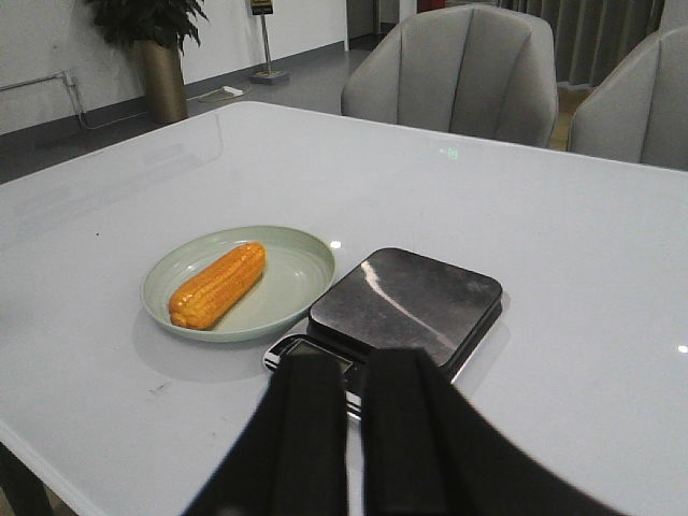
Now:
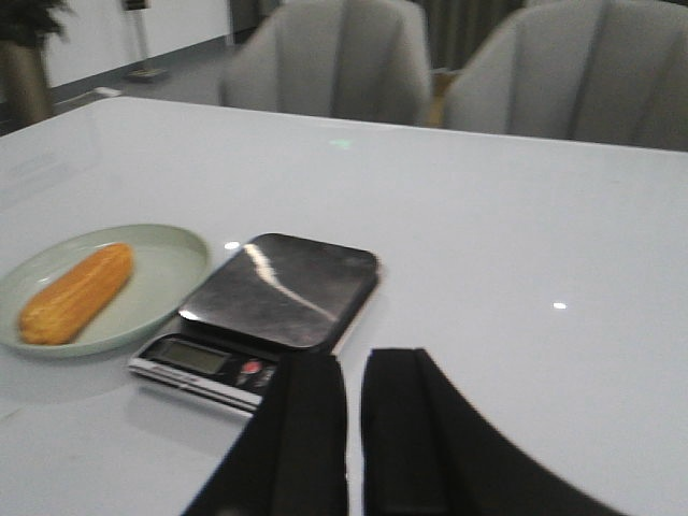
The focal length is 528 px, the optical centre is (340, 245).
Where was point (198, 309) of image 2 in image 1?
[325, 314]
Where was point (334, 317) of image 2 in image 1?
[455, 341]
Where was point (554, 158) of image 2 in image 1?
out of view
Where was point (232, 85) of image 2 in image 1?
[353, 95]
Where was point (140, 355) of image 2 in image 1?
[271, 349]
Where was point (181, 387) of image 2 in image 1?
hidden
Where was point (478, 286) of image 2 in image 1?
[603, 323]
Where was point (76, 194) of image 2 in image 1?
[214, 192]
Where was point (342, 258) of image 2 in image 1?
[463, 281]
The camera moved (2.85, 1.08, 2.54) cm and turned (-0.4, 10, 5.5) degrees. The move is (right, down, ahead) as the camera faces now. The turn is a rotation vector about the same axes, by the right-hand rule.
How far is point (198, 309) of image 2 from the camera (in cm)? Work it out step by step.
In image 1: (325, 314)
Lens distortion: small
Corrected for the turn = (325, 314) rotated by (0.4, -10, -5.5) degrees = (238, 317)
Shift in x = 238 - 198 = 40 px
Pixels from centre = 238 - 340 = -102 px
Depth = (focal length * move right - pixels from centre * move ahead) / shift = (528 * 2.85 - (-102) * 2.54) / 40 = (1504.8 - (-259.08)) / 40 = 1763.88 / 40 = 44.1 cm
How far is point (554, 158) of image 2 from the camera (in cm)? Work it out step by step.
In image 1: out of view, so can't triangulate
Estimated depth ~ 76.5 cm
